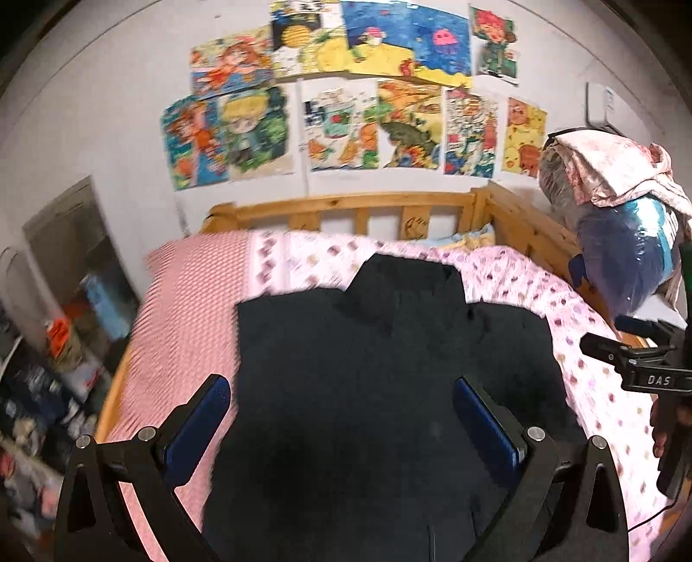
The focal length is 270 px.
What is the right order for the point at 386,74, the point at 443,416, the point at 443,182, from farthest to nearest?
the point at 443,182 > the point at 386,74 > the point at 443,416

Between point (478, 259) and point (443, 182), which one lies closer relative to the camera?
point (478, 259)

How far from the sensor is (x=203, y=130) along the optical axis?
0.711m

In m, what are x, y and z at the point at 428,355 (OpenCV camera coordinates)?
(0.126, 0.079, 0.371)

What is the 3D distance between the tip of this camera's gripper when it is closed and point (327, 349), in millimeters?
212

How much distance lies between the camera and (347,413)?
0.281 meters

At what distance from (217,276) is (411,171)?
817 millimetres

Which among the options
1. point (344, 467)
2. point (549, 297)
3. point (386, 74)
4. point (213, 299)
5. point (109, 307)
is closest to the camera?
point (344, 467)

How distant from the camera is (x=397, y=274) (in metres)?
0.440

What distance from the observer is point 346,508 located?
20.1cm

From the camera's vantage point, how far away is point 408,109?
2.442 ft

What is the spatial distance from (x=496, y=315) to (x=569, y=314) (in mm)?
199

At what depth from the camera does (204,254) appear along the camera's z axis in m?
0.412

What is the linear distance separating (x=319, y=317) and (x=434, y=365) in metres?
0.175

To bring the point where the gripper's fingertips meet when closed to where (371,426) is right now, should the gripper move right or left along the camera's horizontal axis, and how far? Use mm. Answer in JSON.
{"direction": "right", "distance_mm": 33}

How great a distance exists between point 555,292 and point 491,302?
0.202 m

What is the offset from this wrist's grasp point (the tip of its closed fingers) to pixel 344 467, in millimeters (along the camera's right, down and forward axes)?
(3, 133, 103)

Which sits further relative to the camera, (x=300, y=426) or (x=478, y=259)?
(x=478, y=259)

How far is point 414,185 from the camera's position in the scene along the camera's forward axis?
93.8 cm

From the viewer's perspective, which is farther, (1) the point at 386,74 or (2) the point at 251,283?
(1) the point at 386,74

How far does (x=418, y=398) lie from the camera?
0.288 m

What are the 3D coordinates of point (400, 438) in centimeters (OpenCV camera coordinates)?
(6.2, 14.4, 25.1)

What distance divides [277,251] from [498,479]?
45.0 cm

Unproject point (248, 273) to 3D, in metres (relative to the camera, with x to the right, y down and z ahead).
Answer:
(-0.151, -0.044, 0.420)

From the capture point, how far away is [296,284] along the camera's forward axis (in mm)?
441

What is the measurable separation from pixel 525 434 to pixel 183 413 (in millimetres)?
115

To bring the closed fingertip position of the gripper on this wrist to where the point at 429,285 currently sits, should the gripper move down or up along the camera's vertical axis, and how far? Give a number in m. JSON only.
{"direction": "up", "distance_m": 0.063}
